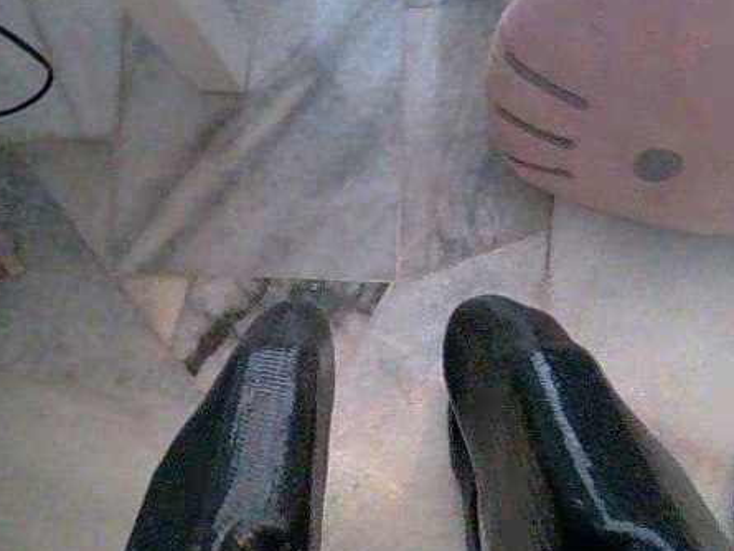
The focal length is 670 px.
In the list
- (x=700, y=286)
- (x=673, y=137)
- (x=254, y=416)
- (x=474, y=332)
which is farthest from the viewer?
(x=700, y=286)

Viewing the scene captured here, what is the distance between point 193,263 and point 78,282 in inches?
5.01

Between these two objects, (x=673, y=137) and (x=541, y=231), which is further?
(x=541, y=231)

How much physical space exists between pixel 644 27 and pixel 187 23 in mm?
329

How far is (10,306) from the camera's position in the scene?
69.7cm

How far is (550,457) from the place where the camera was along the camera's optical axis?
6.4 centimetres

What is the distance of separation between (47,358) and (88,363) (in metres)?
0.05

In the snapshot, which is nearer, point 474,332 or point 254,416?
point 254,416

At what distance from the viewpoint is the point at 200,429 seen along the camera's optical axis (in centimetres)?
6.8

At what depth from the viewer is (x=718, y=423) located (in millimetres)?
627

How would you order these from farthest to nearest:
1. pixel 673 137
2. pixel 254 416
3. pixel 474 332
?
pixel 673 137 → pixel 474 332 → pixel 254 416

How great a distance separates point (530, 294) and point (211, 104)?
1.231ft

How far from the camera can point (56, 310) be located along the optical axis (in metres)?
0.69

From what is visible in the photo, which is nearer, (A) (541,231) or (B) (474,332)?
(B) (474,332)

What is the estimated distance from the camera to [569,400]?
0.07 metres

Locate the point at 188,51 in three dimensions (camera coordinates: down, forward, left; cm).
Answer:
(-19.0, 56.7, 15.2)

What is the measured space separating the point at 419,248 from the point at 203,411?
0.60 m

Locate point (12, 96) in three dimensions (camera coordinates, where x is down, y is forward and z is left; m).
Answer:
(-0.193, 0.712, 0.383)

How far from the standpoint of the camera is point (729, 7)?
362 mm

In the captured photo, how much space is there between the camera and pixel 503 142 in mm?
586

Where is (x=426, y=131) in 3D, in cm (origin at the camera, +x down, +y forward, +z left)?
(-14.4, 67.4, -5.9)

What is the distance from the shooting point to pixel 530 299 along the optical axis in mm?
648

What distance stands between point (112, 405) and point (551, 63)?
520 millimetres
